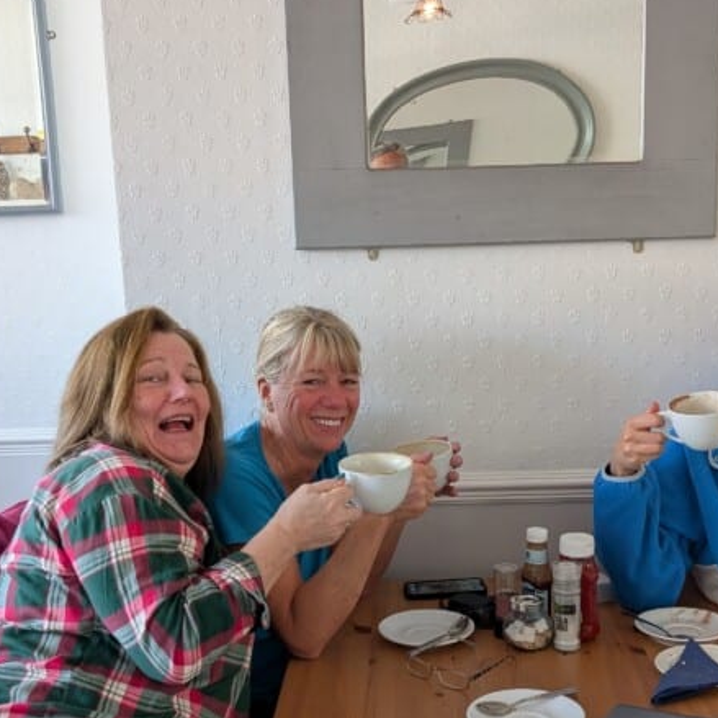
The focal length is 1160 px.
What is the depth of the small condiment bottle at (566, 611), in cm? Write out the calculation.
Edge pixels: (566, 559), (566, 653)
Real size parallel to the image plane ~ 15.0 cm
Apparent size = 653 - 559 = 94 px
Depth = focal length * real size / apparent size = 1160 * 15.0 / 94 = 185.1 cm
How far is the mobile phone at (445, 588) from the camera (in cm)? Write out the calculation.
Edge pixels: (402, 592), (486, 586)
Real size parallel to the image plane ~ 15.6 cm
Apparent size = sqrt((486 - 402)**2 + (592 - 586)**2) = 84 px
Depth = focal length * real size / apparent size = 1160 * 15.6 / 84 = 215.4 cm
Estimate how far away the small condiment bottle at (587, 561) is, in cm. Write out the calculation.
Edge pixels: (573, 531), (592, 640)
Real size parallel to the image plane ~ 18.3 cm
Apparent size = sqrt((592 - 573)**2 + (640 - 531)**2) = 111 px
Depth = focal length * real size / apparent size = 1160 * 18.3 / 111 = 191.2 cm
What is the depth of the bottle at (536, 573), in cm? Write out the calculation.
Edge pixels: (548, 530), (548, 611)
Real size parallel to the image plane ~ 13.5 cm
Apparent size = 611 - 530 = 81 px
Depth = focal length * real size / apparent size = 1160 * 13.5 / 81 = 193.3 cm
